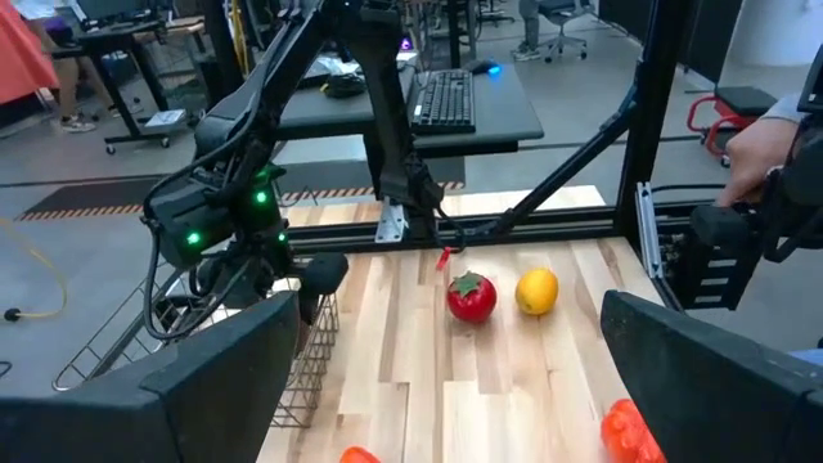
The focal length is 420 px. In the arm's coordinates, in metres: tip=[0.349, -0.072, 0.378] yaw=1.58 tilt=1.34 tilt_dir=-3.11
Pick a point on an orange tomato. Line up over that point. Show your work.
Orange tomato: at (626, 436)
Where the gripper would land: below the picture
Offset right in the picture ~ 0.166 m
Offset up in the picture ~ 0.147 m
Picture right, in the arm's axes = (cos(yaw), sin(yaw)) = (cos(1.58), sin(1.58)) = (-0.009, 1.000)
Picture up, in the arm's axes = (-sin(yaw), cos(yaw)) = (-1.000, -0.009)
Move = offset right * picture right + offset up * picture up = 0.166 * (-0.009, 1.000) + 0.147 * (-1.000, -0.009) = (-0.148, 0.165) m
New position = tip + move = (0.349, -0.072) + (-0.148, 0.165) = (0.201, 0.093) m
Distance to move = sqrt((-0.148)**2 + 0.165**2) = 0.222 m
Lined up to begin with (within 0.02 m)? 0.222 >= 0.02, so no
